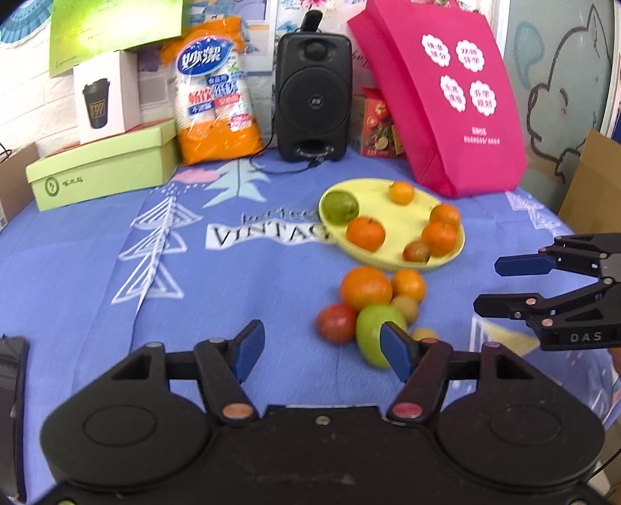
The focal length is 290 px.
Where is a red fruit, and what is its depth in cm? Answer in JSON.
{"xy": [336, 323], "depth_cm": 20.7}
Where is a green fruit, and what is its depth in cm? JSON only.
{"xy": [340, 207], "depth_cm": 32.5}
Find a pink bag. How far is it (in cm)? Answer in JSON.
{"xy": [443, 97], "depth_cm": 40.5}
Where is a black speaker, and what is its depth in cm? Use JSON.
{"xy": [313, 97], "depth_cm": 41.6}
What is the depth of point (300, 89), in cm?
40.5
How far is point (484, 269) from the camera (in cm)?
29.9
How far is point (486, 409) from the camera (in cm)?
5.4
